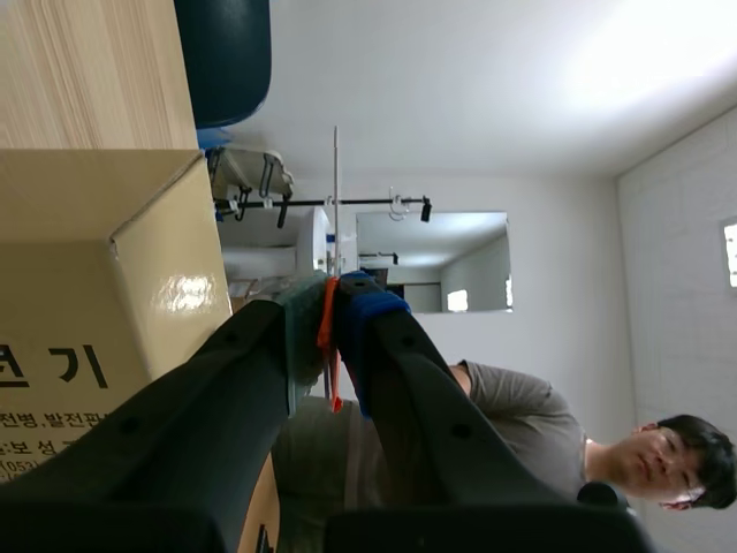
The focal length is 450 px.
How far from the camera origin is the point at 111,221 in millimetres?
148

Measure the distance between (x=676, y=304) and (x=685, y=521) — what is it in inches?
42.55

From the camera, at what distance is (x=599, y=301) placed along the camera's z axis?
2582 millimetres

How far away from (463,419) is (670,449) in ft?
3.42

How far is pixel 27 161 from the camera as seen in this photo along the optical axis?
0.20m

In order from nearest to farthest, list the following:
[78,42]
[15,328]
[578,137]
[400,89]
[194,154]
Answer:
1. [15,328]
2. [194,154]
3. [78,42]
4. [400,89]
5. [578,137]

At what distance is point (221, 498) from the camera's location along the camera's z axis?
0.236ft

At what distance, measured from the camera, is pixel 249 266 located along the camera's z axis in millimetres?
2499

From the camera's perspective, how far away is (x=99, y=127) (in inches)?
12.53

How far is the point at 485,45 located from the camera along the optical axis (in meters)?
1.52

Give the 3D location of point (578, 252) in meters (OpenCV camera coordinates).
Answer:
(1.186, -0.123, 2.614)

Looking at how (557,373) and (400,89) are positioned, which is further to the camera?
(557,373)

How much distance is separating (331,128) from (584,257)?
5.330ft

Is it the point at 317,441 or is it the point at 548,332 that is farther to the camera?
the point at 548,332

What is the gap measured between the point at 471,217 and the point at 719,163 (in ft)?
3.96

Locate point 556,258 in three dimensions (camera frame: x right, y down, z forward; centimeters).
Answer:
(105.8, -8.9, 261.7)

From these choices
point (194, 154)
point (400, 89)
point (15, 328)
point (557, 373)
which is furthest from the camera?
point (557, 373)

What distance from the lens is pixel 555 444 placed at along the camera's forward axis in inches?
37.40

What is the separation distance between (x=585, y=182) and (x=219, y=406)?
292.6cm

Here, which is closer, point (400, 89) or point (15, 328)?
point (15, 328)

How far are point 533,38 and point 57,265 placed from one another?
1.67 meters

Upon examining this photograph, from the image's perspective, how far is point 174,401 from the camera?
0.224ft

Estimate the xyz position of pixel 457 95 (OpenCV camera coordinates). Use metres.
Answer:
(0.333, -0.722, 1.810)
